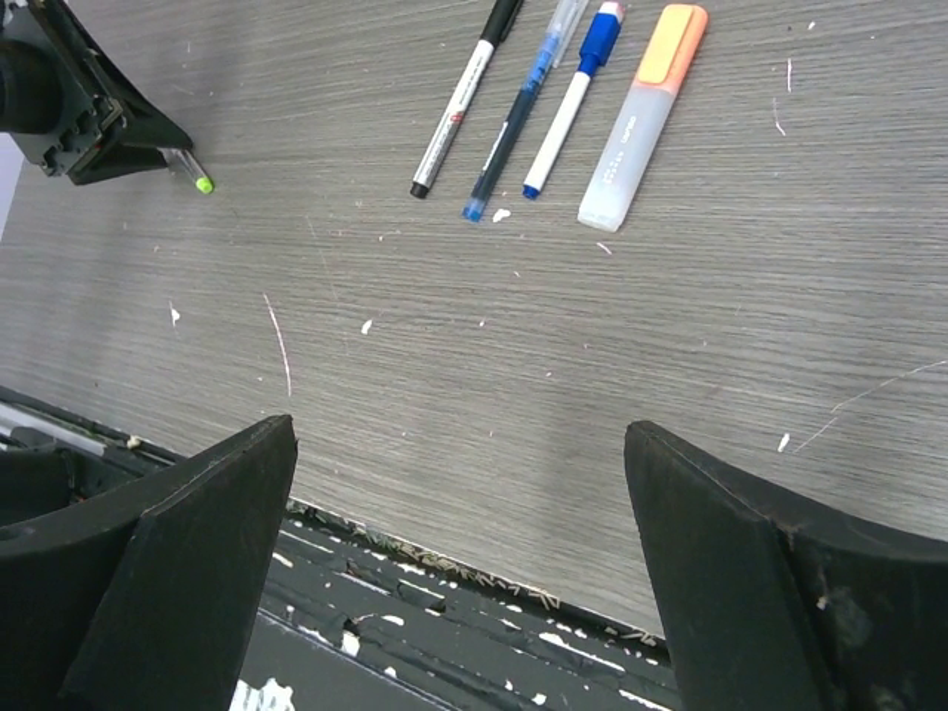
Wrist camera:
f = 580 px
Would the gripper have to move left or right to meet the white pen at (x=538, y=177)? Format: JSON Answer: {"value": "right"}
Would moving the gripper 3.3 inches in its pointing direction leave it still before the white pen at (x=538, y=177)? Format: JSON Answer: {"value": true}
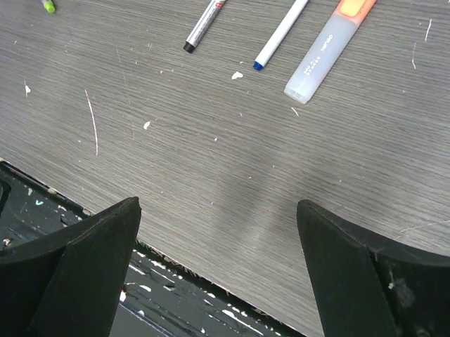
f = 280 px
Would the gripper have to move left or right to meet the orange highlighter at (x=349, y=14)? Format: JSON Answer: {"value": "right"}
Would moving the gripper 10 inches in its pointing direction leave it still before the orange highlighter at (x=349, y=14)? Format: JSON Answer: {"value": false}
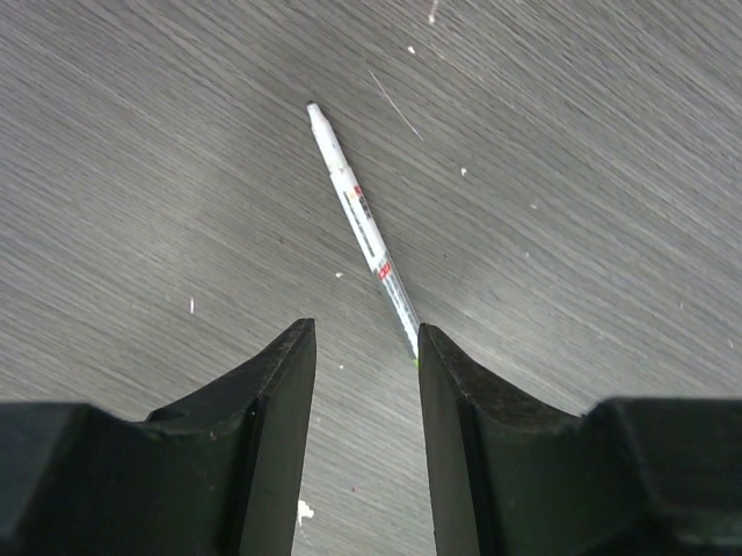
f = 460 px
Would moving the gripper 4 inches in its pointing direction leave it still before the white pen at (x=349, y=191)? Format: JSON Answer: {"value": false}
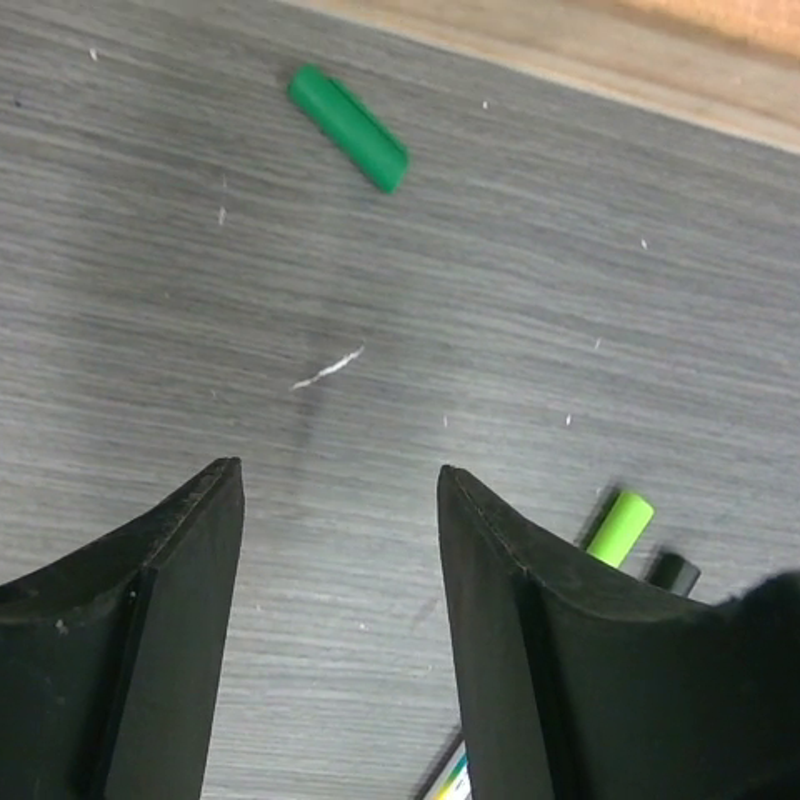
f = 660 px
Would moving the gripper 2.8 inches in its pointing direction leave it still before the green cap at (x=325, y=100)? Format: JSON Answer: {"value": true}
